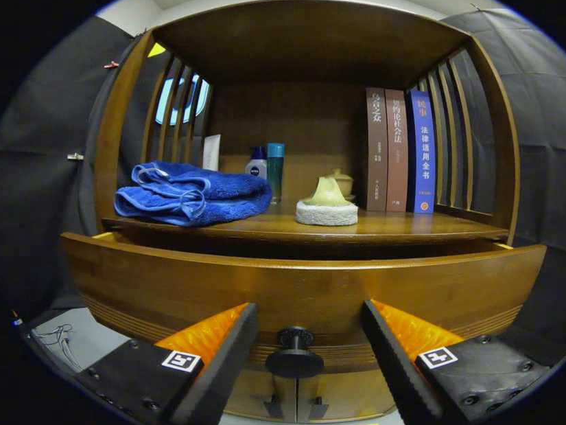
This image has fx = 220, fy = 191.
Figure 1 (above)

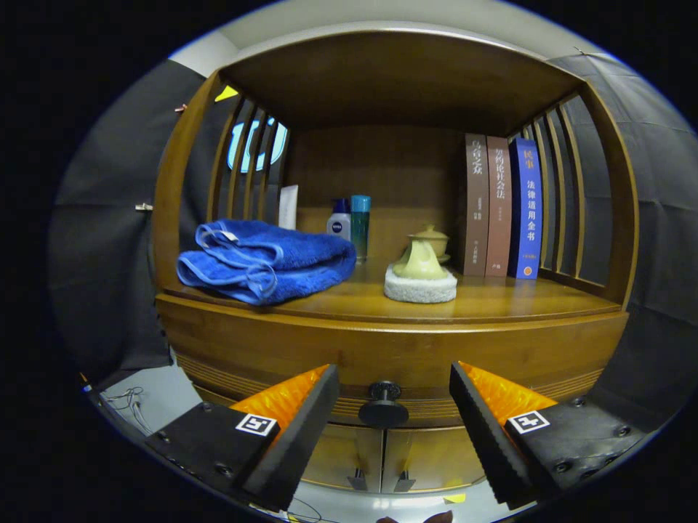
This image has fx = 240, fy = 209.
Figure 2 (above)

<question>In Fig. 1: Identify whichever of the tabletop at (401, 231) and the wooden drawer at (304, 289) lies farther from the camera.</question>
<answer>the tabletop</answer>
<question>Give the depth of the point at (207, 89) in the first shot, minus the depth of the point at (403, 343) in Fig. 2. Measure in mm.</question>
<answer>343 mm</answer>
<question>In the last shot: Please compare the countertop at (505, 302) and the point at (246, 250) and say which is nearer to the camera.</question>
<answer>the countertop at (505, 302)</answer>
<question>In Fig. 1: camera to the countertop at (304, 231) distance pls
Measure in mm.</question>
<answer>approximately 210 mm</answer>
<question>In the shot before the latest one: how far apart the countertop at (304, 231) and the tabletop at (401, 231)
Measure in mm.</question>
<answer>approximately 99 mm</answer>
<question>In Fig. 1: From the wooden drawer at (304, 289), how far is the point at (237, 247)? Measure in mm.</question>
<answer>approximately 104 mm</answer>
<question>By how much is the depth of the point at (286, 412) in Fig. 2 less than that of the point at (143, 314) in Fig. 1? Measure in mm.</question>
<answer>73 mm</answer>
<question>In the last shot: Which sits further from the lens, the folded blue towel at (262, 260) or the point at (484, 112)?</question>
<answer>the point at (484, 112)</answer>
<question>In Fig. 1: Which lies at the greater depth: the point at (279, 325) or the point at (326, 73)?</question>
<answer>the point at (326, 73)</answer>
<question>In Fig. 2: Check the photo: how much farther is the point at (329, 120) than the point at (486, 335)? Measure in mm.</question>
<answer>approximately 317 mm</answer>
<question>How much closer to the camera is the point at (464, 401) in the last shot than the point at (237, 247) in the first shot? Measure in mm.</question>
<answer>130 mm</answer>
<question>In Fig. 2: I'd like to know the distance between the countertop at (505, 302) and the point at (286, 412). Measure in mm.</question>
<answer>approximately 213 mm</answer>
